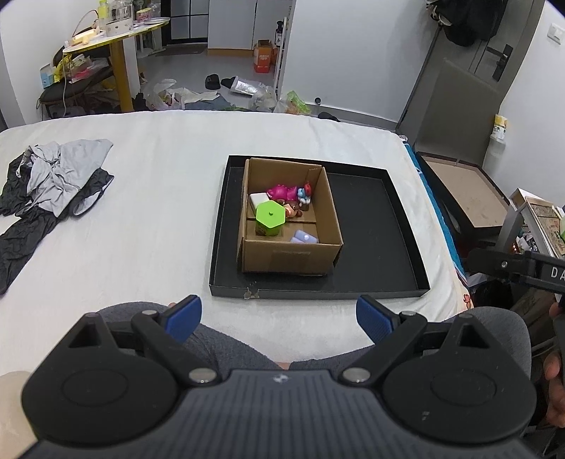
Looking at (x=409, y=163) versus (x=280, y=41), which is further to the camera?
(x=280, y=41)

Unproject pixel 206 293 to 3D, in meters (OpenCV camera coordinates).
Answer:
(-0.128, 0.099, 0.435)

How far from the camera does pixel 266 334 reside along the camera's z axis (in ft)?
1.356

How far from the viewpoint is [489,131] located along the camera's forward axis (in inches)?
31.97

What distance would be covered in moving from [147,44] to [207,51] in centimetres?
88.6

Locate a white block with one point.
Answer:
(258, 199)

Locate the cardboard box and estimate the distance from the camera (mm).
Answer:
(289, 252), 400 mm

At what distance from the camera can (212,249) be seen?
0.485 meters

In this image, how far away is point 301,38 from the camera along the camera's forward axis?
127.7 centimetres

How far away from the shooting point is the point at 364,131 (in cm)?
81.0

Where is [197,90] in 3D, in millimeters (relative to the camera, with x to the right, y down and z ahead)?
(-648, -1133, 1763)

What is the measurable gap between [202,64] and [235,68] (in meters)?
0.377

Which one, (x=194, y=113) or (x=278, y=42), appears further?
(x=278, y=42)

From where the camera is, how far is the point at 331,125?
808mm

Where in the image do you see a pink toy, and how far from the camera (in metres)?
[280,192], 0.530 metres

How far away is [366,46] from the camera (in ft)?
4.234

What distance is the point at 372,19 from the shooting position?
1.120 meters

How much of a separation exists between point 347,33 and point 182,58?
1880mm

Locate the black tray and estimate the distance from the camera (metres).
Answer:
(370,226), 0.572 metres

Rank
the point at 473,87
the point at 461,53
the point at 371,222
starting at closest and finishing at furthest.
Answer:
the point at 371,222, the point at 473,87, the point at 461,53

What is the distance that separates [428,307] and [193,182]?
58.5 cm

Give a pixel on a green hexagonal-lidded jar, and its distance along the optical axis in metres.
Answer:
[270,216], 0.469 metres

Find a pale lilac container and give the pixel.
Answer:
[304, 237]
